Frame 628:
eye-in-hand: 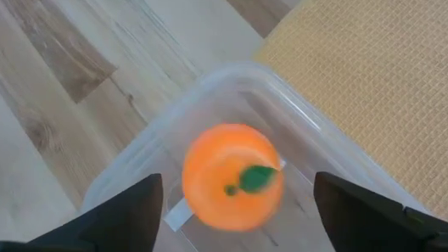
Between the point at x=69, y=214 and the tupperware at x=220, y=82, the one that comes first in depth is the tupperware at x=220, y=82.
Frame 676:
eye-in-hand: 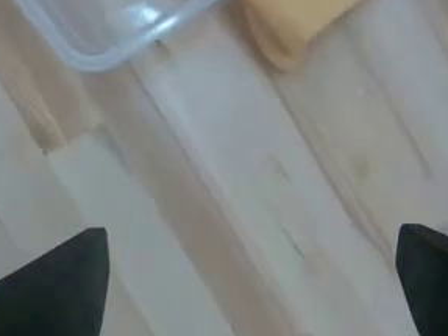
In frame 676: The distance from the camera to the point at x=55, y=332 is 77 mm.
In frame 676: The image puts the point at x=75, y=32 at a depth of 330 mm.
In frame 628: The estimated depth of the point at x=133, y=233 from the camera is 74 mm.
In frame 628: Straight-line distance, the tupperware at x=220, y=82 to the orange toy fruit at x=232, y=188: 51 mm.
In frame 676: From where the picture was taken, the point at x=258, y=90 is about 355 mm away.
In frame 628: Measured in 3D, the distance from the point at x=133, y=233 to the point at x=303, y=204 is 121 mm.
